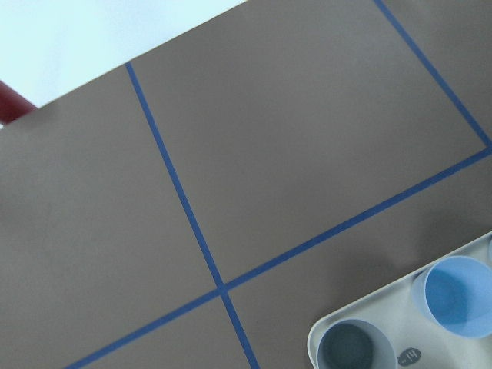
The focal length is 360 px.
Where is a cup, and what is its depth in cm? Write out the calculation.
Location: (451, 292)
Opposite edges: (451, 257), (451, 332)
Apparent size = 332 − 257 = 75 px
Real size ≈ 8.2 cm
Depth = focal length × real size ÷ apparent size = 360 × 8.2 ÷ 75 = 39.4 cm
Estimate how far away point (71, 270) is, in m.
0.507
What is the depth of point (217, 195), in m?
0.507
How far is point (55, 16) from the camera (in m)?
0.797
